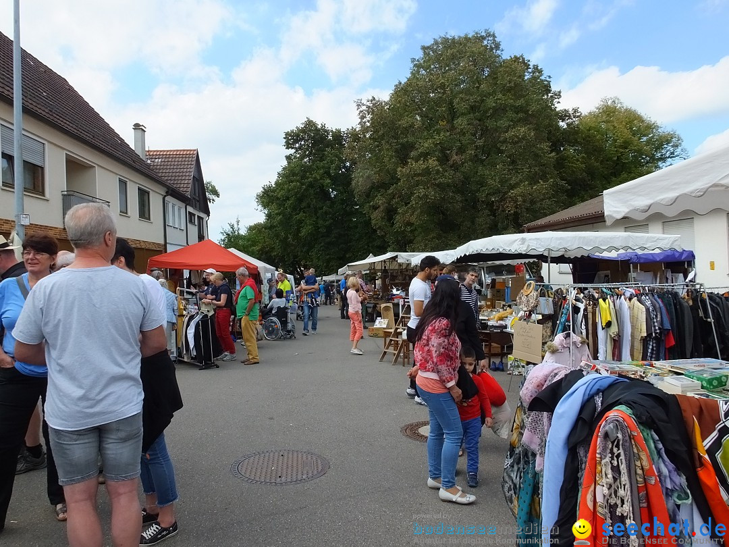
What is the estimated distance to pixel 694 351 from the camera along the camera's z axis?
5.84 metres

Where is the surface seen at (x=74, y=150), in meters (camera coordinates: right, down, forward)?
(-9.64, -4.10, 15.73)

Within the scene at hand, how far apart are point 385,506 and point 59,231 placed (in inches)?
584

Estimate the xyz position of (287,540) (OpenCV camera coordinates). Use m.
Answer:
(-0.51, 1.77, 3.14)

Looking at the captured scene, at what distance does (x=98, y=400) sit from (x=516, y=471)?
7.79 ft

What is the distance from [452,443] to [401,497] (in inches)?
24.4

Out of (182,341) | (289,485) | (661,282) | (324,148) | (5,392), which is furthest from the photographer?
(324,148)

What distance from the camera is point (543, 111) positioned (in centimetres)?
2281

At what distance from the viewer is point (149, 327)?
251cm

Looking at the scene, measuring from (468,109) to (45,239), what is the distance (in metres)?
22.3

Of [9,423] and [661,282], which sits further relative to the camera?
[661,282]

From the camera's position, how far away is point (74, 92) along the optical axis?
66.4 feet

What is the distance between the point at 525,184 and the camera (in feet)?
68.8

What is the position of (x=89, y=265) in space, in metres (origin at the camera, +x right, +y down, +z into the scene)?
(-1.34, -0.04, 2.31)

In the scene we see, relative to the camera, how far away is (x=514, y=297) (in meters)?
14.0

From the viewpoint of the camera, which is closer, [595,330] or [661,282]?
[595,330]

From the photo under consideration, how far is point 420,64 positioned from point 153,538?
1073 inches

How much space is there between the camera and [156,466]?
10.1 ft

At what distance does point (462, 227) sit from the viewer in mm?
23375

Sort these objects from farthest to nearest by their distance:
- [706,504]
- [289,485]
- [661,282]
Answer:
[661,282] > [289,485] > [706,504]

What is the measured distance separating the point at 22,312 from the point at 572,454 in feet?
8.71

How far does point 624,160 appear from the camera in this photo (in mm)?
31281

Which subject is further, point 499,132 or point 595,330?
point 499,132
